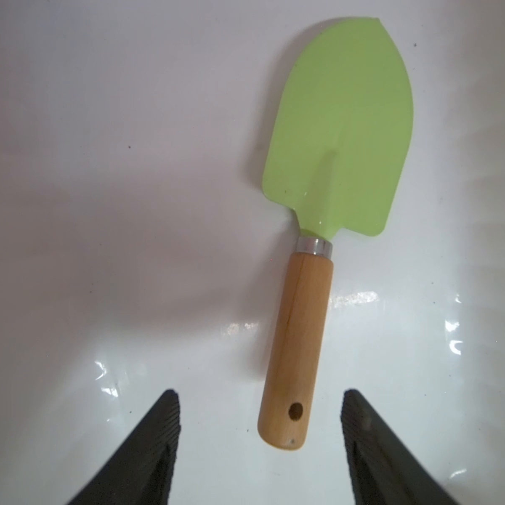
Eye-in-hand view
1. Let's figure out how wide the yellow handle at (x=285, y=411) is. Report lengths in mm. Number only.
22
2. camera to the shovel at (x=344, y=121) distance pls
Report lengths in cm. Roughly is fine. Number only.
13
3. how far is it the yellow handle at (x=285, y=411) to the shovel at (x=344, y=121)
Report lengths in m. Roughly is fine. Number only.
0.13
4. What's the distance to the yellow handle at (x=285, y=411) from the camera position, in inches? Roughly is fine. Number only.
5
